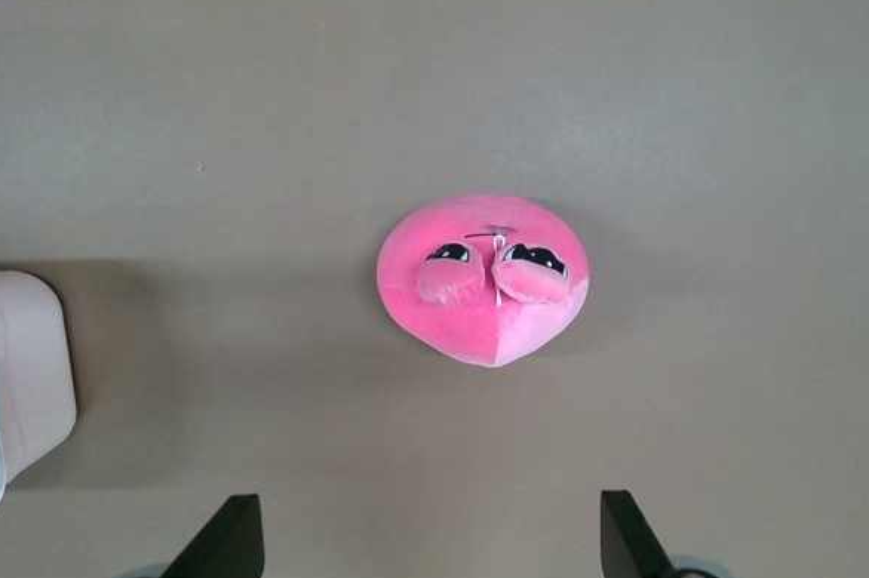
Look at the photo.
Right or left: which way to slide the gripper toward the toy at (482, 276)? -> right
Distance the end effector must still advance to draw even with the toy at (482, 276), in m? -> roughly 0.255m
